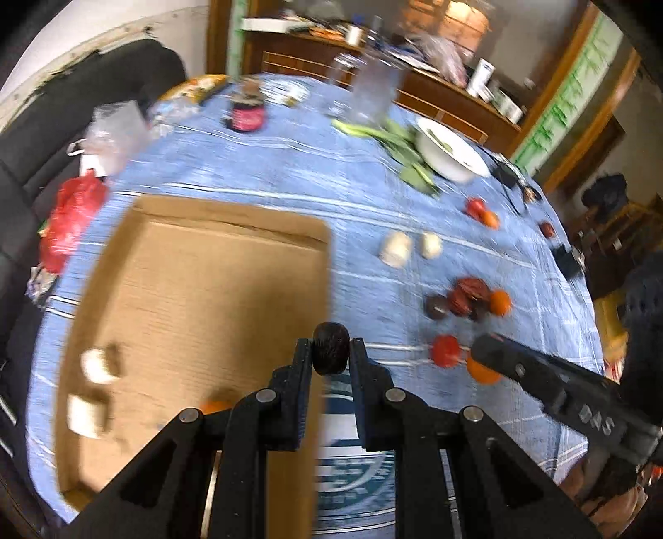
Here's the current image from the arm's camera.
1. Is the pink jar at 248,114 set back farther from the camera than the small dark round fruit at 330,346? Format: JSON
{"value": true}
2. How much distance separates the camera from the open cardboard box at 199,315, in centimeters? Format: JSON
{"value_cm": 19.0}
3. Distance from the small dark round fruit at 330,346 to the open cardboard box at 199,315, in centimeters? Format: JSON
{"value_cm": 13.1}
